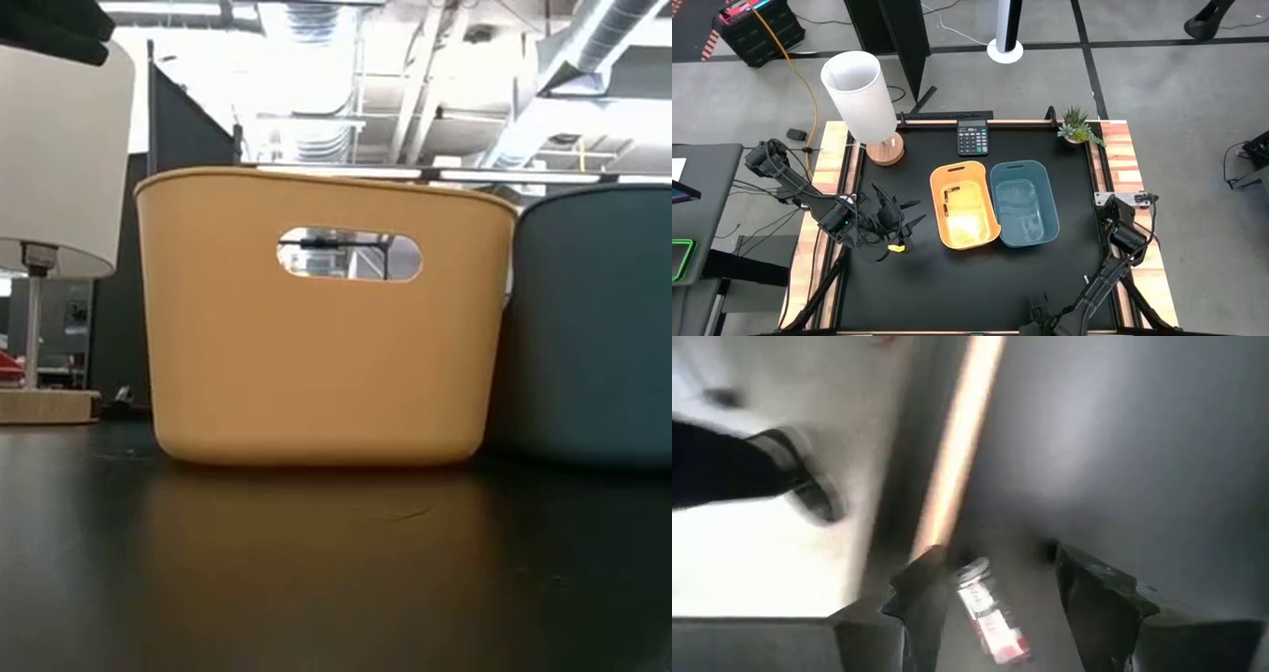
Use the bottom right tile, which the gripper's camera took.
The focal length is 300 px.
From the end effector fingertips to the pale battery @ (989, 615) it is 2.6 centimetres.
